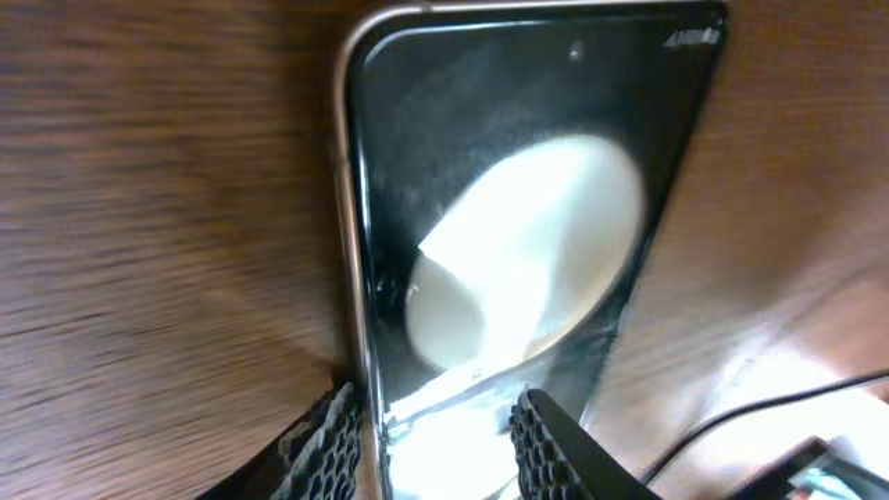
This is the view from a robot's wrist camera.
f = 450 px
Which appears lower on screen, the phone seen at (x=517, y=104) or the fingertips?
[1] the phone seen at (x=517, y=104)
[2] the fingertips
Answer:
2
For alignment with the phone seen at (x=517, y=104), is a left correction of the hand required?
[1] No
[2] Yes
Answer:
1
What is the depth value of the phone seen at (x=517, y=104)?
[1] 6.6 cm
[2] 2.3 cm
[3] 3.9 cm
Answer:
1
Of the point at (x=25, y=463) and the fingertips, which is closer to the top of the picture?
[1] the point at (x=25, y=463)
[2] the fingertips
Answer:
2
